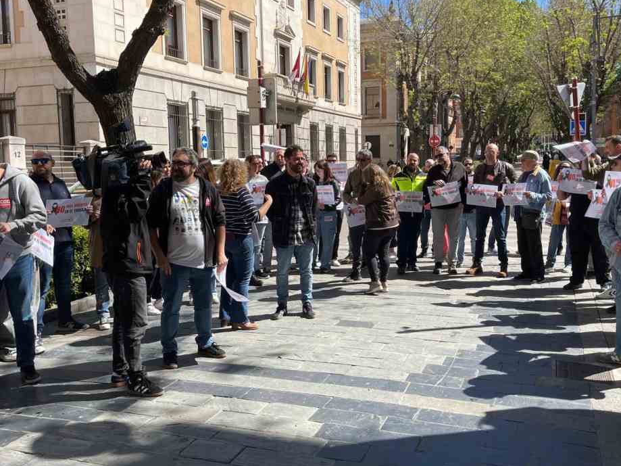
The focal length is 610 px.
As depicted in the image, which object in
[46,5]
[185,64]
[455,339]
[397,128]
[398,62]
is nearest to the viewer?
[455,339]

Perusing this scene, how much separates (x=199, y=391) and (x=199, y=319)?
3.05 feet

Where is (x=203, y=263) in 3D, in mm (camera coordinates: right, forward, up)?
(-924, 5358, -262)

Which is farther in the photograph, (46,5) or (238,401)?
(46,5)

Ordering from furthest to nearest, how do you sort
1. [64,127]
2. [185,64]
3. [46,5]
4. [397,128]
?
1. [397,128]
2. [185,64]
3. [64,127]
4. [46,5]

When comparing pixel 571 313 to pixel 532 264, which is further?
pixel 532 264

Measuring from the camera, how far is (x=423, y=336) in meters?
6.18

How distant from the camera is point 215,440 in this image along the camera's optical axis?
155 inches

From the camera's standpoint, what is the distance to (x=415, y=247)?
10.0m

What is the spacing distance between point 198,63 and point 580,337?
841 inches

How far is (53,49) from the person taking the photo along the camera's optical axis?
7.91 metres

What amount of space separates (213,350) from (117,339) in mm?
944

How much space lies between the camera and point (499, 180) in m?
9.43

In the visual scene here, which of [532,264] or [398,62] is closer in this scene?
[532,264]

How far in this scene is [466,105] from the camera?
40.5 metres

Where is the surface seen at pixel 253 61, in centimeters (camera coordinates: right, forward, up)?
(-270, 2870, 807)

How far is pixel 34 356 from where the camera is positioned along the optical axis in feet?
17.8

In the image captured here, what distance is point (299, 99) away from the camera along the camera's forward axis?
32713 millimetres

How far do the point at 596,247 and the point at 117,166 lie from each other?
6.21m

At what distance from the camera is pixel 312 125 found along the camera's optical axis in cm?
3600

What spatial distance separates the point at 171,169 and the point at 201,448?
2459mm

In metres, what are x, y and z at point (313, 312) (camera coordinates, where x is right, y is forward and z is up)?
(0.04, 7.15, -0.92)

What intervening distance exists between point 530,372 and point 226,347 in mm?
2778
